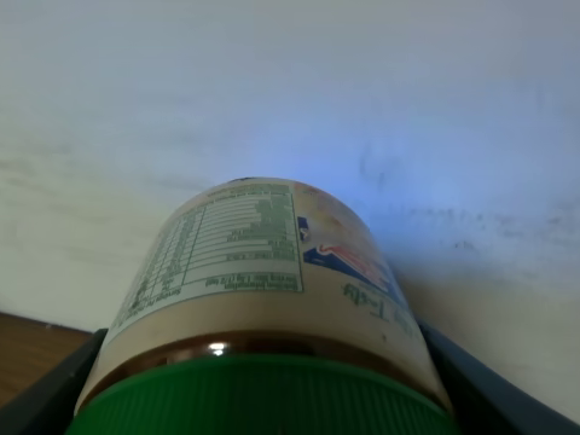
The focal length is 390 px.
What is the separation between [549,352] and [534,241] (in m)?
0.074

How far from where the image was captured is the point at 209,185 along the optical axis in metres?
0.165

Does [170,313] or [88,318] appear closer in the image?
[170,313]

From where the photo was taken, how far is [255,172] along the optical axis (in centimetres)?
15.7

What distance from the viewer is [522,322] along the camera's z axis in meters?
0.187

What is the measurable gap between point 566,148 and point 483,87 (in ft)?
0.113

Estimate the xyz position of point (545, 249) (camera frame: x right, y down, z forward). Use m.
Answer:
(0.097, 0.012, 0.159)

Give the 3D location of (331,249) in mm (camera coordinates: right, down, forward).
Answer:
(8, 6, 80)

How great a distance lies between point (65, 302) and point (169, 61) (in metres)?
0.195

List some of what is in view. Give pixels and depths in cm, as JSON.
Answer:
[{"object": "green lid", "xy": [266, 393], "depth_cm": 5.2}, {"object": "jar", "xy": [254, 278], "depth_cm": 6.9}]

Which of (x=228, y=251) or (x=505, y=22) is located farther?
(x=505, y=22)

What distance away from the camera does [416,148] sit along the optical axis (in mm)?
140

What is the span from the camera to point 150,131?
153 millimetres

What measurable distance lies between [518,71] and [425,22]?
0.031m

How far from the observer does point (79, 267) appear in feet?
0.727

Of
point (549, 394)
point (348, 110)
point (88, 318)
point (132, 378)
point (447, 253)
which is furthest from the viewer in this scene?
point (88, 318)

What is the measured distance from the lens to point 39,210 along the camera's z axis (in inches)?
7.69

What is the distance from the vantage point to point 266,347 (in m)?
0.058
